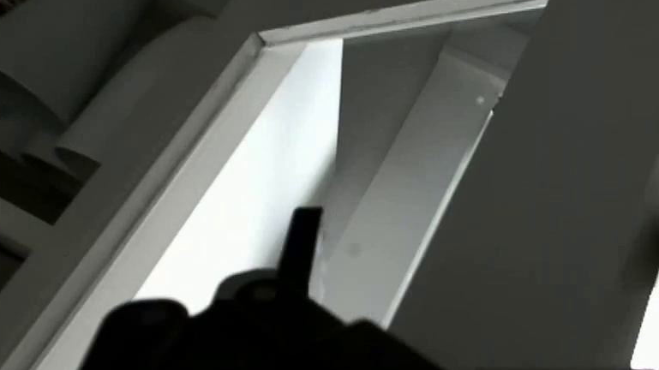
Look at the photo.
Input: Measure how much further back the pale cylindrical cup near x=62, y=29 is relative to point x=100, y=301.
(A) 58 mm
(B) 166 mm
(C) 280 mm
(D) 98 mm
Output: (B)
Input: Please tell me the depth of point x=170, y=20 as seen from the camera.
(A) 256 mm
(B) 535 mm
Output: (B)
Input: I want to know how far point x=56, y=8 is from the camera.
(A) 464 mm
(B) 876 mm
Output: (A)
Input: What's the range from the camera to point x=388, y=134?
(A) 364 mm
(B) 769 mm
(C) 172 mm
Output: (B)
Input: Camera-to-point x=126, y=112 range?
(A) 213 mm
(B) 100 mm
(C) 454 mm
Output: (C)
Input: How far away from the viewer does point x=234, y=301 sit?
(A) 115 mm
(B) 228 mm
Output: (A)
